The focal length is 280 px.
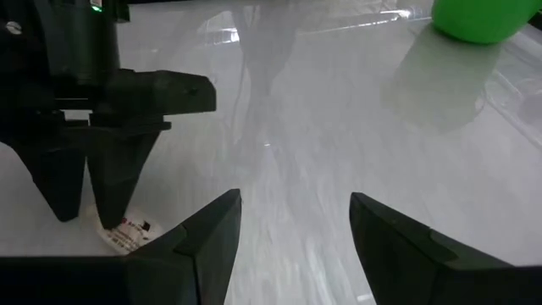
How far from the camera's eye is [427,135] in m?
0.27

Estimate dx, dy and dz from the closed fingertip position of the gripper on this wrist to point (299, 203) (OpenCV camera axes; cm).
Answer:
(1.3, 2.1, 11.1)

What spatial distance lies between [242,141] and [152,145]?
0.09 metres

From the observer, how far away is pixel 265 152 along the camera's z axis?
25.3 cm

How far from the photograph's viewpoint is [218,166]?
0.24 metres

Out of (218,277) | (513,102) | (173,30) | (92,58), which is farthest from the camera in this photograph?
(173,30)

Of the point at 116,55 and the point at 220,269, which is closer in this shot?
the point at 220,269

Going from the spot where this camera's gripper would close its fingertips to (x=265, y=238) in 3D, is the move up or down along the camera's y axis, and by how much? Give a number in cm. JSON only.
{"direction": "down", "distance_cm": 4.3}

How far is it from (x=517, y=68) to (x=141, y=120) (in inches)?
17.44

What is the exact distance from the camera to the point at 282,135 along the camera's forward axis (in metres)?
0.27

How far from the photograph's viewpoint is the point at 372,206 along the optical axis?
90 millimetres

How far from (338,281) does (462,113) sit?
234 mm

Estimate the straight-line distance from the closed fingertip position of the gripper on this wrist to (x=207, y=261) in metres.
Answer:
0.05

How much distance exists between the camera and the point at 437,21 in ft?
1.28

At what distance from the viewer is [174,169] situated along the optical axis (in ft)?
0.78

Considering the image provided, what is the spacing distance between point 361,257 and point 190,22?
0.41m

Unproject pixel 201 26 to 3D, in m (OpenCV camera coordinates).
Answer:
(-0.100, -0.184, 0.396)

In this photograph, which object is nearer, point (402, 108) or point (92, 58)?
point (92, 58)

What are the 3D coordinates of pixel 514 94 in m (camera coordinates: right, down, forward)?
(0.282, -0.069, 0.315)

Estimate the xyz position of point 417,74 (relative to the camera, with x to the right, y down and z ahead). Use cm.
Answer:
(17.9, -9.7, 33.4)

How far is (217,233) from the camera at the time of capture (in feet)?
0.23

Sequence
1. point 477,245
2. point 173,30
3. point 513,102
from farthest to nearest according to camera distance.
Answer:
point 173,30 > point 513,102 > point 477,245

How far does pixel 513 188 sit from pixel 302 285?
7.99 inches

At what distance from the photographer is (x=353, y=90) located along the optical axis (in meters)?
0.31

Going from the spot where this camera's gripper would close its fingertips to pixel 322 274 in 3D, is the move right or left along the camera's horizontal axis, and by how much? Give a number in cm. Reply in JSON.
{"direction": "right", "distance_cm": 2.5}

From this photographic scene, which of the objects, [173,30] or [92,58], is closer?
[92,58]

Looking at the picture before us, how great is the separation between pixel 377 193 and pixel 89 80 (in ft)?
0.71
